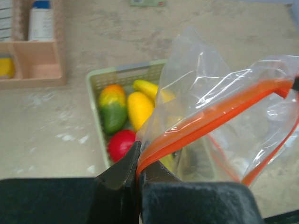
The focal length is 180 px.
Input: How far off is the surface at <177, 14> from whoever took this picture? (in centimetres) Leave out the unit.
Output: 59.8
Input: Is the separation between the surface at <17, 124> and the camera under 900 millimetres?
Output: yes
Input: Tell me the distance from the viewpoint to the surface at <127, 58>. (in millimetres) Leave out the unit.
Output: 514
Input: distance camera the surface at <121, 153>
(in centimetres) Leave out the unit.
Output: 36.6
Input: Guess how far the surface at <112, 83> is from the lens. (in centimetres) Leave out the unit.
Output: 44.1
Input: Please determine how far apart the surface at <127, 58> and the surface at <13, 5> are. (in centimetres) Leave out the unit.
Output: 27.7
